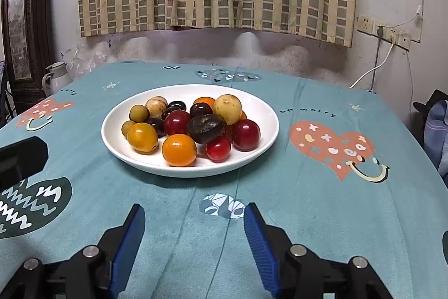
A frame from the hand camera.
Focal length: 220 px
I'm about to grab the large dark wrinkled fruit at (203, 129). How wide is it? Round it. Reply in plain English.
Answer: The large dark wrinkled fruit at (203, 129) has a width of 4 centimetres.
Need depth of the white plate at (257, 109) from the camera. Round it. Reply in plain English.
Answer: The white plate at (257, 109) is at a depth of 35 centimetres.
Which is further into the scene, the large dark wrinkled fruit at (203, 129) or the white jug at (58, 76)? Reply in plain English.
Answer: Between the large dark wrinkled fruit at (203, 129) and the white jug at (58, 76), the more distant from the lens is the white jug.
